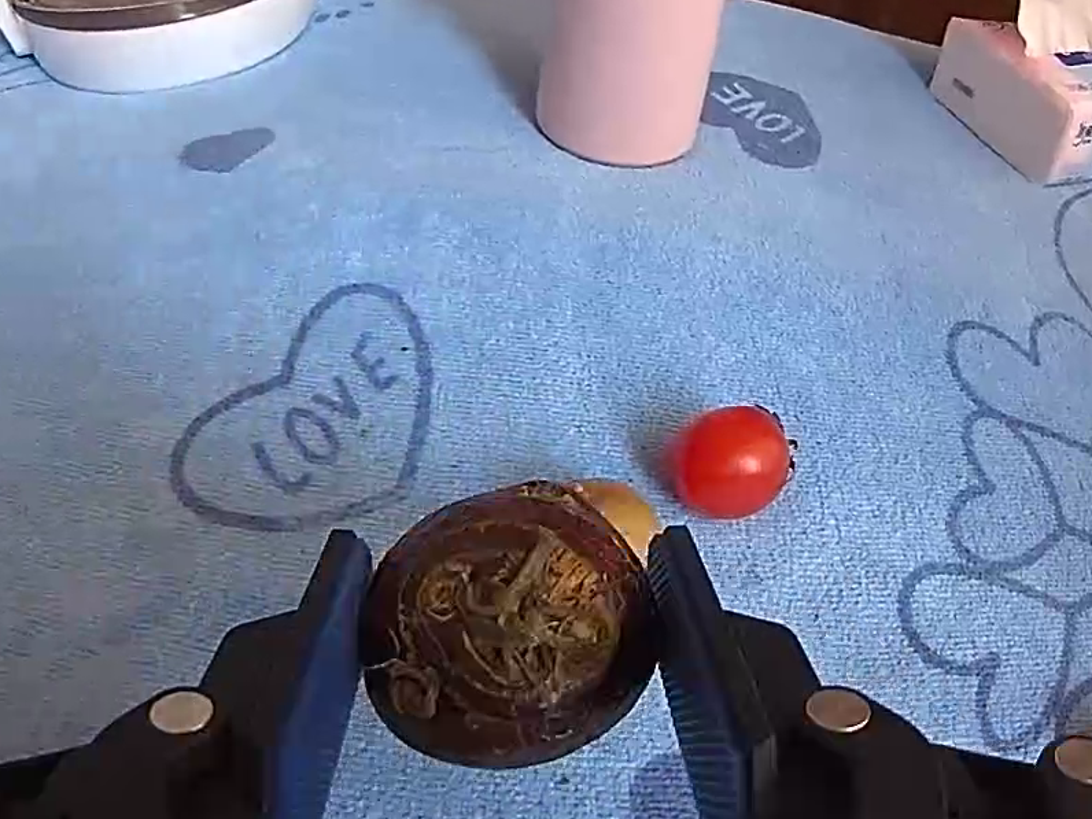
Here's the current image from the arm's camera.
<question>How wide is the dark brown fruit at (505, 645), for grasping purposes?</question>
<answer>About 3.9 centimeters, judging by the image.</answer>
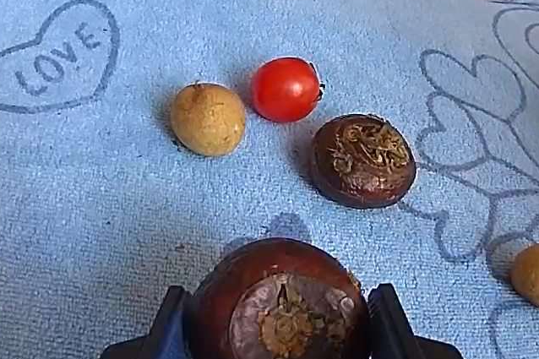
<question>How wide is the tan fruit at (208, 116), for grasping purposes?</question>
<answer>About 2.6 centimeters, judging by the image.</answer>
